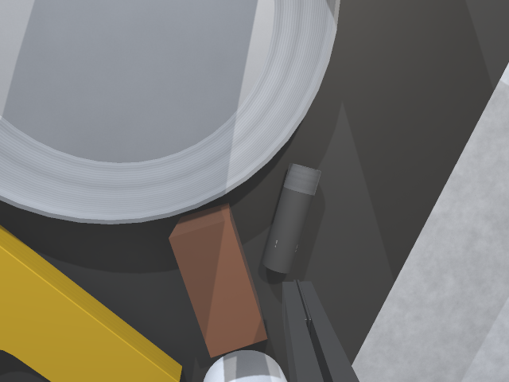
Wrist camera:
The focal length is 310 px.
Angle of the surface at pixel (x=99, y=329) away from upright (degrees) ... 89
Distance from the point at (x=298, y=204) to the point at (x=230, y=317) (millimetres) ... 78
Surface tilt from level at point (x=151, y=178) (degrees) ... 27
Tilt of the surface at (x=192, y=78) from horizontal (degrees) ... 0
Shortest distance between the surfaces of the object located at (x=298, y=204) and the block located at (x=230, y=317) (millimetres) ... 10
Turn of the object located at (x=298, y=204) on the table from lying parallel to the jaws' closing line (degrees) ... 74
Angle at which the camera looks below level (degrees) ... 80
